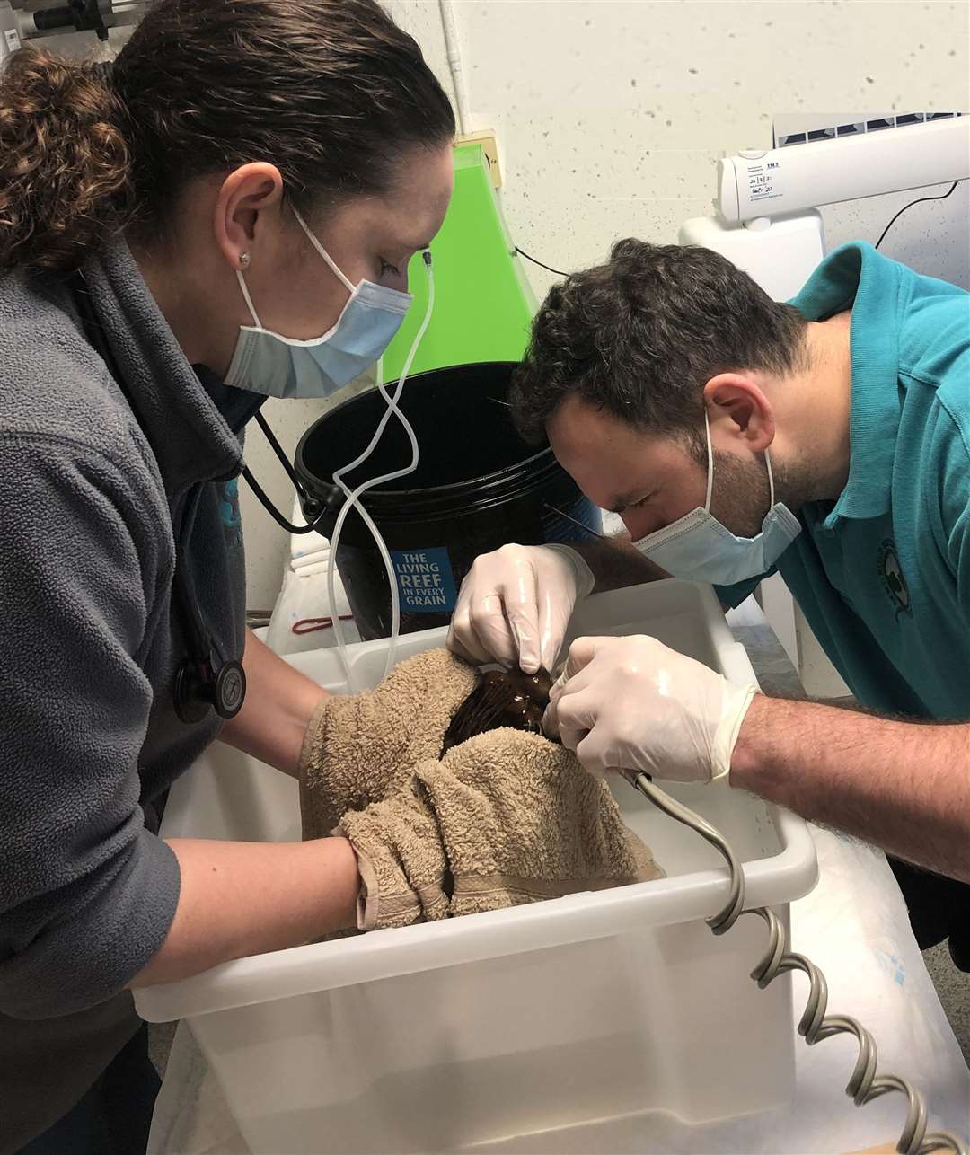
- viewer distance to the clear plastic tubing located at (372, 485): 148.4 centimeters.
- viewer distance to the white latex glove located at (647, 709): 119.6 centimeters.
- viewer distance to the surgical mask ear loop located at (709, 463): 141.0 centimeters.
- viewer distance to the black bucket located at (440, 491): 144.3 centimeters.
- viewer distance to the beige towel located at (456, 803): 115.6 centimeters.
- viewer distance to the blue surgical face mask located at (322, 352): 122.6 centimeters.
